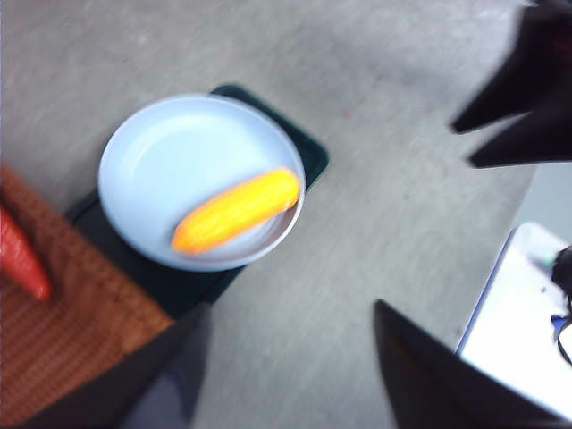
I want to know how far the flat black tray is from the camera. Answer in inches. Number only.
19.3

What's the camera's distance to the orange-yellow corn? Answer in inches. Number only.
15.7

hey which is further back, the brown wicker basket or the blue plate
blue plate

